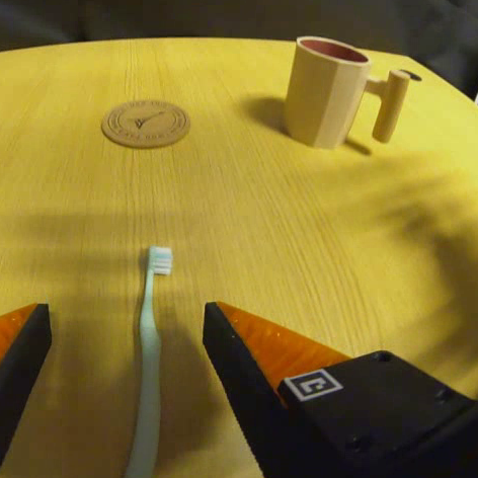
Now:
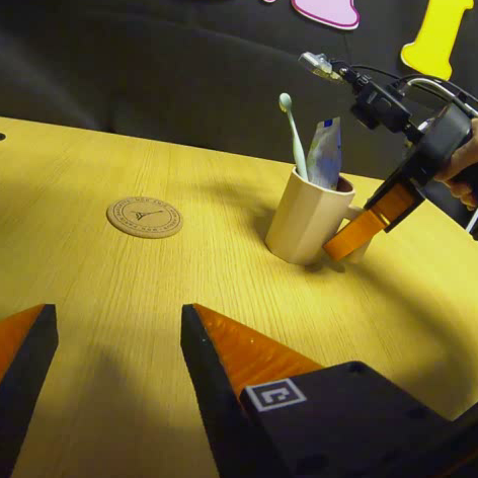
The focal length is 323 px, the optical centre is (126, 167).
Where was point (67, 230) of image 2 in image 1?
[64, 159]
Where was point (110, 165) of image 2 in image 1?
[93, 78]
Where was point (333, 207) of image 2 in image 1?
[352, 80]
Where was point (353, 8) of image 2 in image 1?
out of view
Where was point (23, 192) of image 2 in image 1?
[6, 130]
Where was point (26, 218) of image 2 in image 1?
[16, 156]
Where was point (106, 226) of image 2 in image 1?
[105, 144]
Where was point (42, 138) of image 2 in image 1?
[10, 66]
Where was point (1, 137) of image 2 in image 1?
out of view
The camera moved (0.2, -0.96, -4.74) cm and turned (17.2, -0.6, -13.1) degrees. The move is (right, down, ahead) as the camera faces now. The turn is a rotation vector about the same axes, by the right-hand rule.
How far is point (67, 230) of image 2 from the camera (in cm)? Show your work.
Same point in image 1: (64, 159)
Lens distortion: too large to triangulate
Estimated depth ≈ 33.7 cm
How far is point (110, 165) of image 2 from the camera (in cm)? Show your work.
Same point in image 1: (93, 78)
Lens distortion: too large to triangulate
Estimated depth ≈ 51.2 cm
